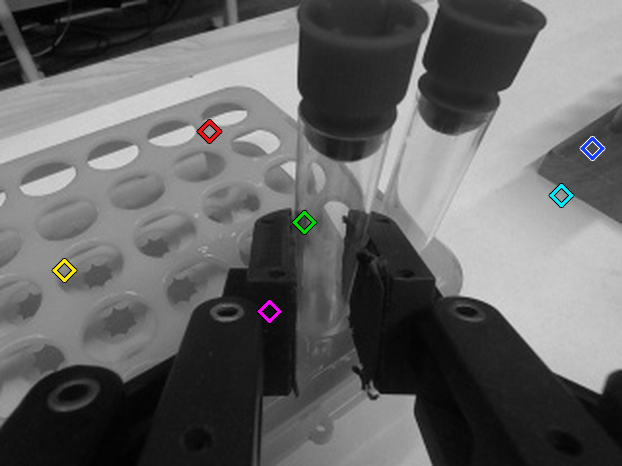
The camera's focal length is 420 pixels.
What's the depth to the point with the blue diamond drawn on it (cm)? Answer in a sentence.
Measured from the camera, the point with the blue diamond drawn on it is 21.5 cm away.
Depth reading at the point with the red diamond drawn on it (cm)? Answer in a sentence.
The distance between the lens and the point with the red diamond drawn on it is 15.5 cm.
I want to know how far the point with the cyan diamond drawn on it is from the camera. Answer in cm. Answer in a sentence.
The point with the cyan diamond drawn on it has a depth from the camera of 21.4 cm.
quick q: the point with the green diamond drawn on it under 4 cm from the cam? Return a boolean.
False
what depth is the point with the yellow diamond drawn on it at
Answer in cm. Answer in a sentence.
The point with the yellow diamond drawn on it appears at a camera distance of 11.2 cm.
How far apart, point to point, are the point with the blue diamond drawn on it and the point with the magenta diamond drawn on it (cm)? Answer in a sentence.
In the real scene, the point with the blue diamond drawn on it and the point with the magenta diamond drawn on it are separated by 20.8 cm, point to point.
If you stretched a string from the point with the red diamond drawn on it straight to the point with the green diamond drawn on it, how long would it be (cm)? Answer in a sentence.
A string stretched from the point with the red diamond drawn on it to the point with the green diamond drawn on it would measure 9.8 cm.
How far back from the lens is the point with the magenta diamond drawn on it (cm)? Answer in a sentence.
The range from the camera to the point with the magenta diamond drawn on it is 7.6 cm.
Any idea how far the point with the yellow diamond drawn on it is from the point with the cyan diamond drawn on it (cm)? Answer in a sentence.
The point with the yellow diamond drawn on it and the point with the cyan diamond drawn on it are 21.7 cm apart.
